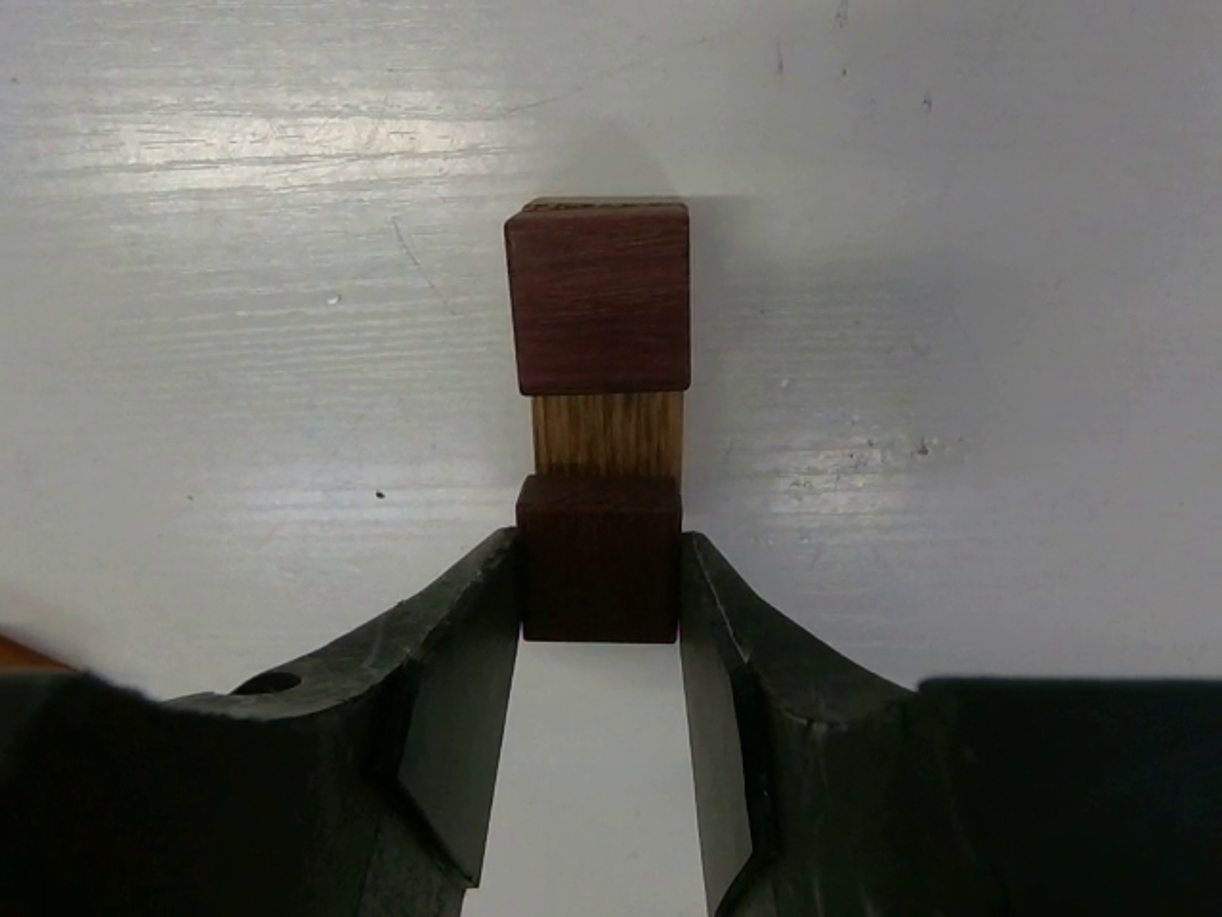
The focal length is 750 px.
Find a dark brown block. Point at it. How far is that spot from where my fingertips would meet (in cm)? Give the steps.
Where the fingertips would meet: at (598, 549), depth ~ 14.9 cm
Dark brown block: at (600, 535), depth ~ 13.9 cm
Forward = object depth - fingertip depth = 13.9 - 14.9 = -1.0 cm
Right of the fingertips ~ 0.1 cm
Down from the fingertips ~ -0.4 cm
Straight-line distance = sqrt(forward**2 + right**2 + down**2) = sqrt((-1.0)**2 + 0.1**2 + (-0.4)**2) = 1.1 cm
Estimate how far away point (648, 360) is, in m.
0.127
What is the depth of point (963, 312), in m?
0.153
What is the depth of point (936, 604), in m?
0.181
